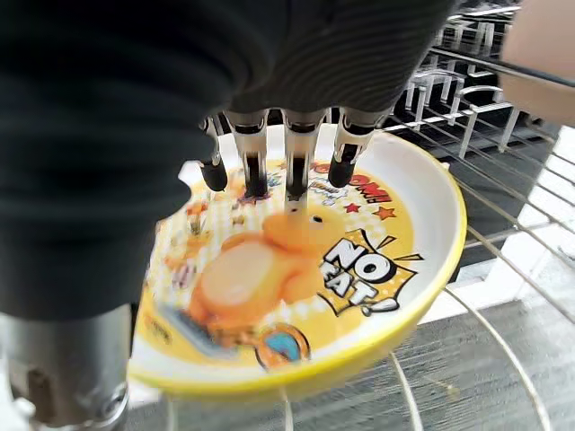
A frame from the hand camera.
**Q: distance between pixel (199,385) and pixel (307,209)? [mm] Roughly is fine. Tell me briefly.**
I get 120 millimetres.

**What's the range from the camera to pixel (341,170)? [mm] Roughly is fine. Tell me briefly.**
150 millimetres from the camera.

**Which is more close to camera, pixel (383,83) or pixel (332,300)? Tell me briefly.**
Closer: pixel (383,83)

